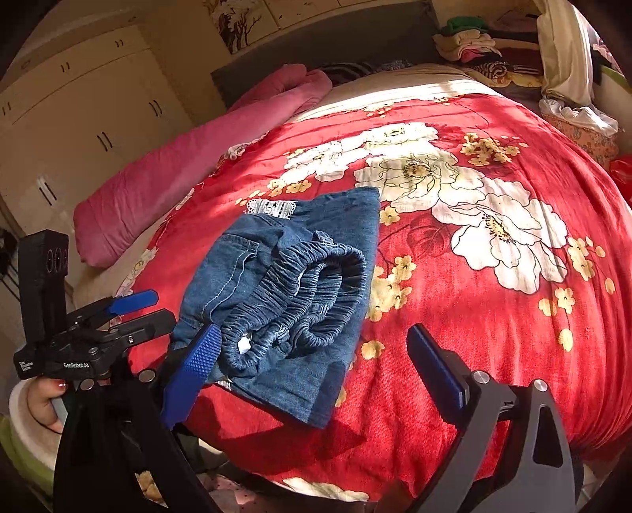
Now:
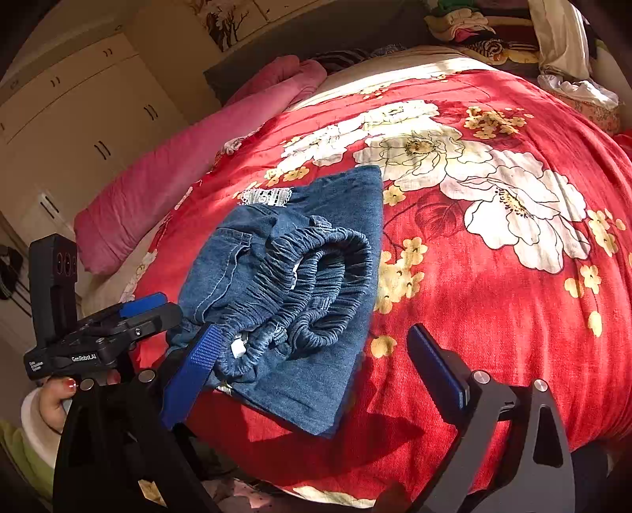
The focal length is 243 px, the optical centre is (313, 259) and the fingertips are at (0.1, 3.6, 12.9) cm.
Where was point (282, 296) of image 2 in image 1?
[287, 300]
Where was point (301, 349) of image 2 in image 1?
[300, 348]
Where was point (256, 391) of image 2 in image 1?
[256, 385]
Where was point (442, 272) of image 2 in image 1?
[427, 288]
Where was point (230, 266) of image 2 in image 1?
[237, 270]
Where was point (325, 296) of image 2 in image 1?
[324, 303]
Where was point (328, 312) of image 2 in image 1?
[325, 317]
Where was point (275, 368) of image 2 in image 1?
[275, 365]
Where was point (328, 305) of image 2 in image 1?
[326, 311]
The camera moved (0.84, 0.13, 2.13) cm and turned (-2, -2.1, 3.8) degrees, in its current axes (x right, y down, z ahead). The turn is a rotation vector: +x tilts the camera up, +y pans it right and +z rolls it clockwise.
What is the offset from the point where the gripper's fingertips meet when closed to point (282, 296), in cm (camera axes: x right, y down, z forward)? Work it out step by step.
Same point in image 1: (287, 300)
Lens distortion: small
Corrected for the turn = (287, 300) rotated by (2, 2.1, -3.8) degrees = (299, 293)
Shift in x = 299 - 282 = 17 px
Pixels from centre = 299 - 313 = -14 px
Depth = (focal length * move right - pixels from centre * move ahead) / shift = (243 * 0.84 - (-14) * 2.13) / 17 = (204.12 - (-29.82)) / 17 = 233.94 / 17 = 13.8 cm
Right of the camera = (x - centre x) * depth / focal length = (282 - 313) * 13.8 / 243 = -1.8 cm
Down from the camera = (y - centre y) * depth / focal length = (296 - 259) * 13.8 / 243 = 2.1 cm
Offset = (right, down, depth) - fingertips = (-1.8, 2.1, 13.8) - (0.1, 3.6, 12.9) = (-1.9, -1.5, 0.9) cm
Between the fingers? maybe
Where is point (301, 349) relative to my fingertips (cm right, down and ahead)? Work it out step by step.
Same point in image 1: (300, 348)
Lens distortion: small
Corrected for the turn = (300, 348) rotated by (2, 2.1, -3.8) degrees = (315, 339)
Shift in x = 315 - 301 = 14 px
Pixels from centre = 315 - 313 = 2 px
Depth = (focal length * move right - pixels from centre * move ahead) / shift = (243 * 0.84 - 2 * 2.13) / 14 = (204.12 - 4.26) / 14 = 199.86 / 14 = 14.3 cm
Right of the camera: about -0.8 cm
Down from the camera: about 5.6 cm
Offset = (right, down, depth) - fingertips = (-0.8, 5.6, 14.3) - (0.1, 3.6, 12.9) = (-0.9, 2.0, 1.4) cm
Between the fingers? no
